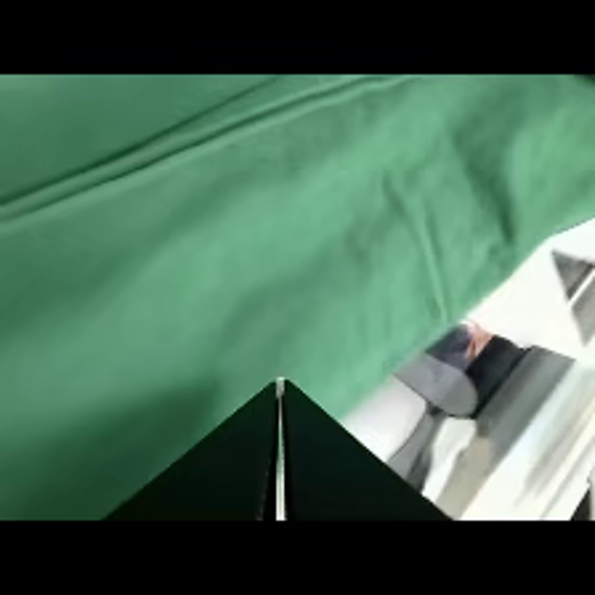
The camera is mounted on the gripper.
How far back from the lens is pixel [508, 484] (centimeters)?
Roughly 42.3 centimeters.
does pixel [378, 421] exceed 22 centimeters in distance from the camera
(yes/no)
Yes.
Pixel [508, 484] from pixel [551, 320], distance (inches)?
Roughly 4.6 inches.
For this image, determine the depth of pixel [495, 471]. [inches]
Roughly 16.1 inches.
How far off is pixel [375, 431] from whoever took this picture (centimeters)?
Roughly 33.6 centimeters.
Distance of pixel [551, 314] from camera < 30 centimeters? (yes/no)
No.
